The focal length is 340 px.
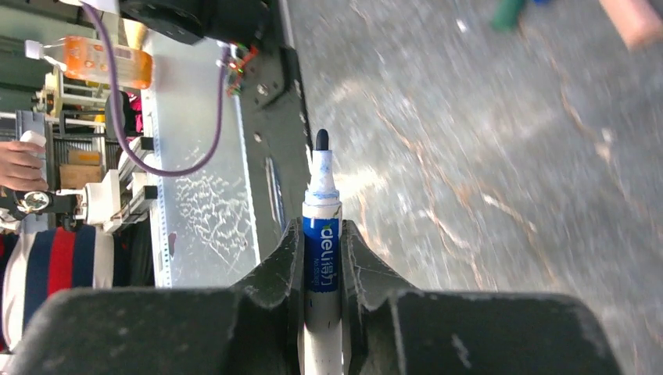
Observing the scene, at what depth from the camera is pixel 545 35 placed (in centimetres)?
17.8

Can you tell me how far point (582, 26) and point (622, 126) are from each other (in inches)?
2.11

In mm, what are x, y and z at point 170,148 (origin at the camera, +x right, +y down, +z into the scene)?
(-304, -77, 640)

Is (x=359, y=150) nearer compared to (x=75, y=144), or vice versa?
(x=359, y=150)

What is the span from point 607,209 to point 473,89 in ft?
0.315

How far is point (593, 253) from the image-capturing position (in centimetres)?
16.3

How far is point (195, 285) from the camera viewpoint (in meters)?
0.545

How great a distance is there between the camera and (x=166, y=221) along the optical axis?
0.654 metres

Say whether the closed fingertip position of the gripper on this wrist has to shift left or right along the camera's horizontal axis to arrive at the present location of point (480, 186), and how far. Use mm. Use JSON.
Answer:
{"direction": "right", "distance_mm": 93}

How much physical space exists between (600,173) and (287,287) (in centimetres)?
16.6

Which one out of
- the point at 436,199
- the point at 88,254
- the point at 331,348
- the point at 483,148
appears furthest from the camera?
the point at 88,254

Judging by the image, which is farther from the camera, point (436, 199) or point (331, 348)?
point (436, 199)

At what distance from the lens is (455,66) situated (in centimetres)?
21.5

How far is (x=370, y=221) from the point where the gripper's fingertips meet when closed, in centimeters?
12.7

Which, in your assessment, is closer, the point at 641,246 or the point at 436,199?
the point at 641,246

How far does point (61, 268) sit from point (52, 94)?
11.766 ft

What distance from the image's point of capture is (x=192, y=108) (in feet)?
1.801

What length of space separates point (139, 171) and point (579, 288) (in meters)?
0.857

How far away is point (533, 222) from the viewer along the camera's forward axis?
0.183 m

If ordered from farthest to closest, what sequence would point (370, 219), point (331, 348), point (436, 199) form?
point (370, 219), point (436, 199), point (331, 348)

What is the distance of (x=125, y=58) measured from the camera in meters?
0.666

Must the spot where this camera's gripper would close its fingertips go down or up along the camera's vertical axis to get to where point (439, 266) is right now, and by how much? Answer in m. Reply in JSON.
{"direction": "down", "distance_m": 0.035}

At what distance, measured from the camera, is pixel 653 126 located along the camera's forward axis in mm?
147

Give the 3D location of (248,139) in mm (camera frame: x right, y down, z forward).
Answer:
(-99, -60, 410)

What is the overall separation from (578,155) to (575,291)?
6.9 cm

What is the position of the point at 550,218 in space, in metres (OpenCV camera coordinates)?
(0.116, 0.016, 0.177)

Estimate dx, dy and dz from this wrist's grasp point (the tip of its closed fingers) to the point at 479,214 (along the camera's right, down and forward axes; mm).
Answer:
(93, -1, 55)
